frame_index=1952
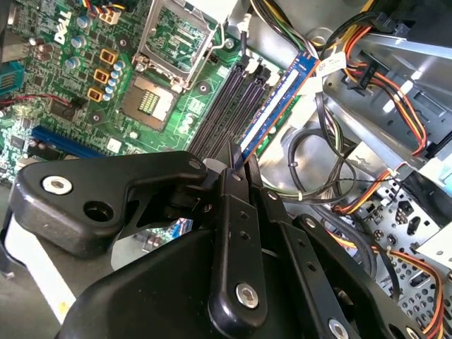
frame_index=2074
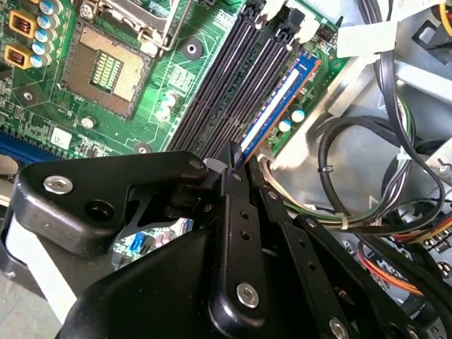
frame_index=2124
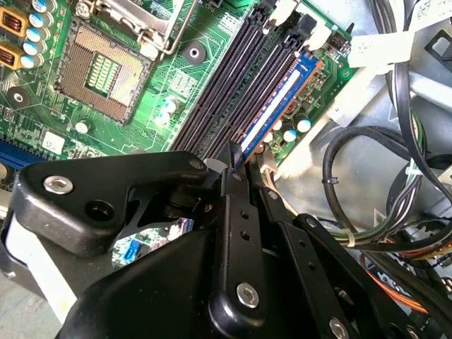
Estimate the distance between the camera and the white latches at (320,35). Approximately 12.9 cm
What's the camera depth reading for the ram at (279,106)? Approximately 14.1 cm
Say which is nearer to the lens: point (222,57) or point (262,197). Point (262,197)
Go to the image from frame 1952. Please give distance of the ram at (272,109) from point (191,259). Approximately 9.4 cm
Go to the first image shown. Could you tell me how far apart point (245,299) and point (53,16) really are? Approximately 26.3 cm
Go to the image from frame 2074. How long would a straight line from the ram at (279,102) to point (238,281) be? Approximately 9.8 cm
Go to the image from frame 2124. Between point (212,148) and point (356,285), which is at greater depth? Point (212,148)
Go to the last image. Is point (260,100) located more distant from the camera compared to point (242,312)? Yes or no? Yes
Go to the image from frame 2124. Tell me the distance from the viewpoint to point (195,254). Approximately 7.6 cm
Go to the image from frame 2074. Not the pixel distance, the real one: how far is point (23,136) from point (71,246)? Approximately 16.3 cm
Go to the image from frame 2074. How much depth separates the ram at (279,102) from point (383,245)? Approximately 3.4 cm
